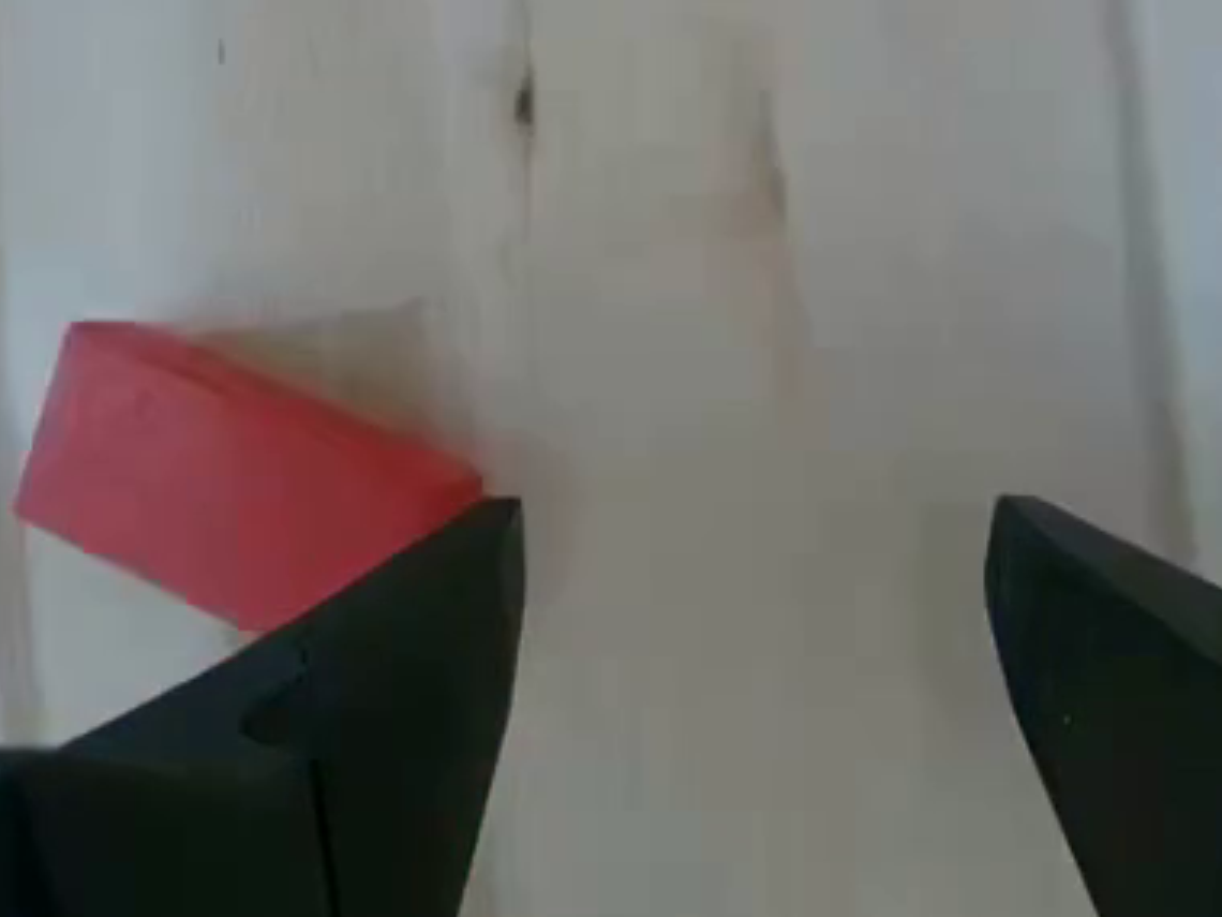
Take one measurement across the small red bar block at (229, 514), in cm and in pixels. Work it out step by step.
True span ≈ 3.1 cm
Endpoints: (190, 604), (286, 386)
Span in pixels = sqrt((286 - 190)^2 + (604 - 386)^2) = 238 px
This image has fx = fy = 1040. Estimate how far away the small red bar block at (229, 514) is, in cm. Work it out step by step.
Depth = focal length * true span / span in pixels = 1040 * 3.1 / 238 = 13.5 cm
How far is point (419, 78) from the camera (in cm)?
14.3
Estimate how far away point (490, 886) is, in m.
0.143
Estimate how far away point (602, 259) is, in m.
0.137
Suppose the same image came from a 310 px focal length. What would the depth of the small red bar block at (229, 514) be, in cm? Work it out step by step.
Depth = focal length * true span / span in pixels = 310 * 3.1 / 238 = 4.0 cm
